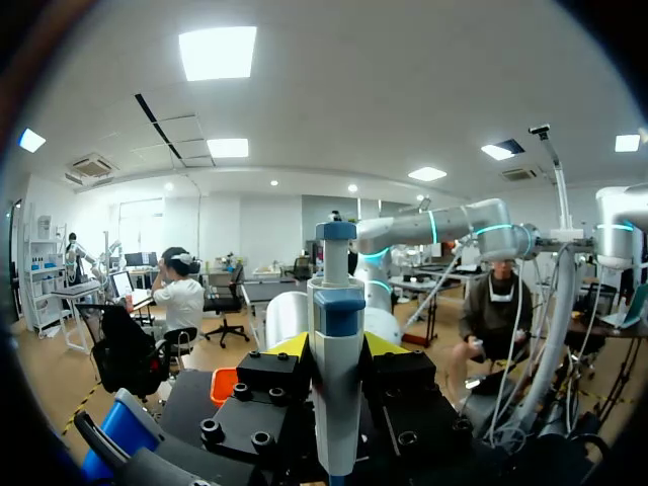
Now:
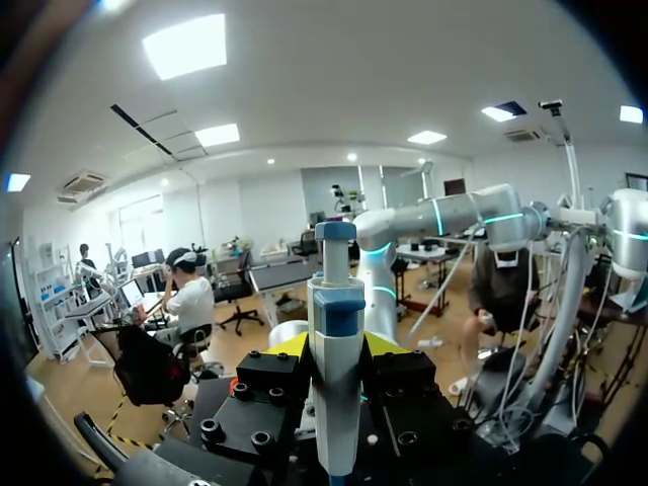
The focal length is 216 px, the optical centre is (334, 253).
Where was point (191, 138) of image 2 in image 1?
[203, 146]
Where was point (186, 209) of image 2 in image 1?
[186, 217]
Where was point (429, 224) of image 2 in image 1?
[425, 232]
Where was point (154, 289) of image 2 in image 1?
[143, 288]
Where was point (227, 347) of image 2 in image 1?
[209, 358]
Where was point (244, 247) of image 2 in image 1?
[238, 263]
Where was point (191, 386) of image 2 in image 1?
[166, 386]
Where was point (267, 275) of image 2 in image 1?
[259, 290]
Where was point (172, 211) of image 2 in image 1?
[172, 216]
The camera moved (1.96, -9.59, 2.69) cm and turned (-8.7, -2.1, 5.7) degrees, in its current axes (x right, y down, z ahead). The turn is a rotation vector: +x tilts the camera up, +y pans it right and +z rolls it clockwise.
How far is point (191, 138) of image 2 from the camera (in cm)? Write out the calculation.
Match in image 1: (203, 146)
Lens distortion: too large to triangulate
Depth by eye ≈ 216.0 cm
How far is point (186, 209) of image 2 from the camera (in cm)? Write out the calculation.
Match in image 1: (186, 217)
Lens distortion: too large to triangulate
Depth by eye ≈ 419.2 cm
